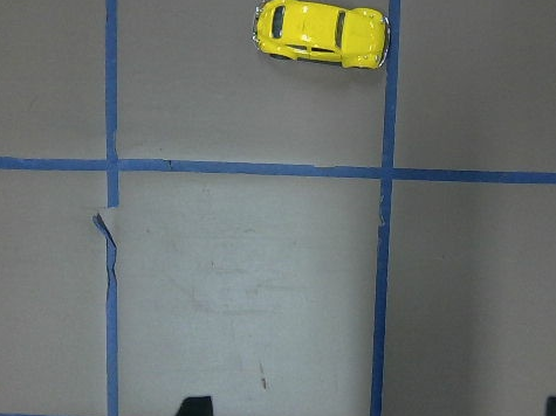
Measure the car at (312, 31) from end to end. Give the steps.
True span ≈ 11.1 cm
Edge pixels: (254, 24), (388, 42)
Span in pixels = √((388 − 254)² + (42 − 24)²) = 135 px
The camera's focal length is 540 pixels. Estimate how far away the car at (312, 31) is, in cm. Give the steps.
Depth = focal length × true span ÷ span in pixels = 540 × 11.1 ÷ 135 = 44.4 cm
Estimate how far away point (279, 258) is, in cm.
48.2
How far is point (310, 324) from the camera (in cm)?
48.8
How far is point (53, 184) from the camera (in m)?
0.477
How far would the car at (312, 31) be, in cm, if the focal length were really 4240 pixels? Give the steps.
Depth = focal length × true span ÷ span in pixels = 4240 × 11.1 ÷ 135 = 348.6 cm
